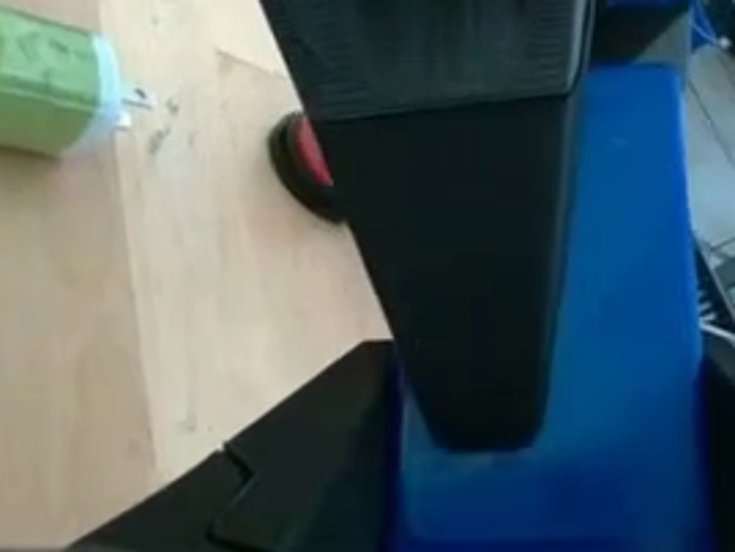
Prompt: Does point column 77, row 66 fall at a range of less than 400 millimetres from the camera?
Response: yes

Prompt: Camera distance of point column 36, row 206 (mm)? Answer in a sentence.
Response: The camera is separated from point column 36, row 206 by 234 millimetres.

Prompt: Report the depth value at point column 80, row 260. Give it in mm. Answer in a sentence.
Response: The camera's distance to point column 80, row 260 comes out to 235 millimetres.

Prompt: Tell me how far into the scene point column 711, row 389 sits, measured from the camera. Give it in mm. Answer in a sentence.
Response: Seen from the camera, point column 711, row 389 lies at a depth of 93 millimetres.

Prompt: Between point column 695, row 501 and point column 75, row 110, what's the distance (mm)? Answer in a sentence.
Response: The actual distance between point column 695, row 501 and point column 75, row 110 is close to 182 millimetres.

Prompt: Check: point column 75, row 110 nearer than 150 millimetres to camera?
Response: no

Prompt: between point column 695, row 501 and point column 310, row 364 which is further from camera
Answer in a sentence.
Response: Of point column 695, row 501 and point column 310, row 364, the one farther from the camera is point column 310, row 364.

